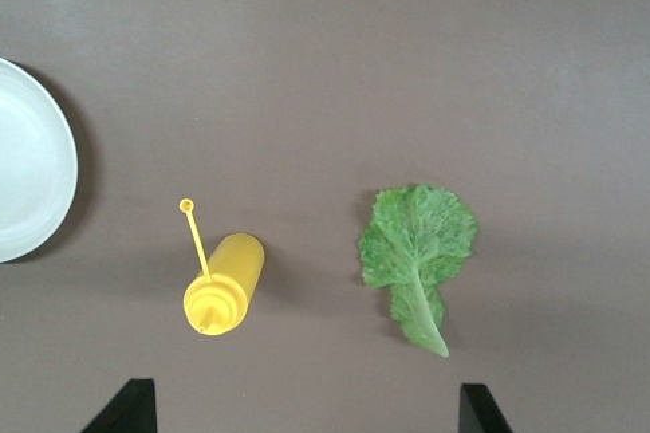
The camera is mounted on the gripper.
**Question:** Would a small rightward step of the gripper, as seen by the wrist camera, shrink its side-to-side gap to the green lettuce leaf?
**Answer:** Yes

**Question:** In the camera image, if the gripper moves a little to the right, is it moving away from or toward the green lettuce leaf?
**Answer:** Toward

